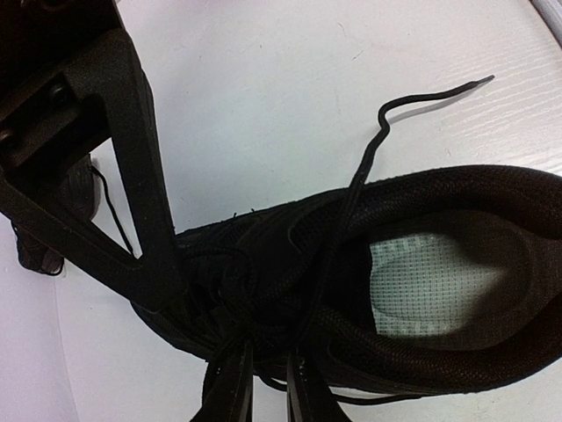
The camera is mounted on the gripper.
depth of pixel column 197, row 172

The scene depth at pixel column 197, row 172 is 25.7 cm.

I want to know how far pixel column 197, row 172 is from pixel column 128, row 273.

distance from pixel column 197, row 172 to pixel column 128, row 273 is roughly 18.7 cm

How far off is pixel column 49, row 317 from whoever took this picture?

The distance between the lens and pixel column 49, row 317 is 43.3 cm.

